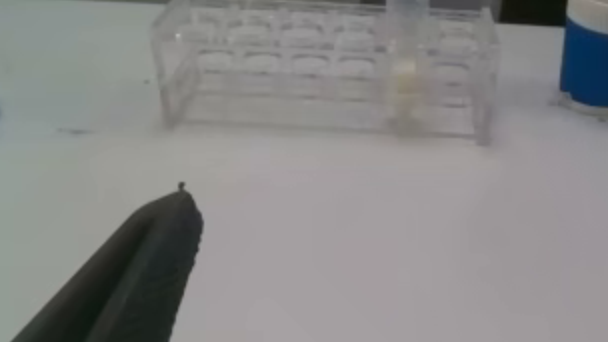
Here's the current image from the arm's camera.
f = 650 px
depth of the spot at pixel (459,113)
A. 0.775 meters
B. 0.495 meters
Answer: B.
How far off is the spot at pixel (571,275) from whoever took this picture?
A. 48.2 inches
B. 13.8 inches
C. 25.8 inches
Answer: B.
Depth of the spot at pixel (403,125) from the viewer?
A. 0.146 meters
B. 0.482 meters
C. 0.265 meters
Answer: B.
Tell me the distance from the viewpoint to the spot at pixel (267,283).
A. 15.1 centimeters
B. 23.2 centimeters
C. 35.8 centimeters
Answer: C.
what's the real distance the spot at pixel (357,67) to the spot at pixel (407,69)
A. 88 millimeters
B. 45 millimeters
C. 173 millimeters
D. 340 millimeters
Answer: B.
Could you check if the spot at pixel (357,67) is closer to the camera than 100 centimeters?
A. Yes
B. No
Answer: A.
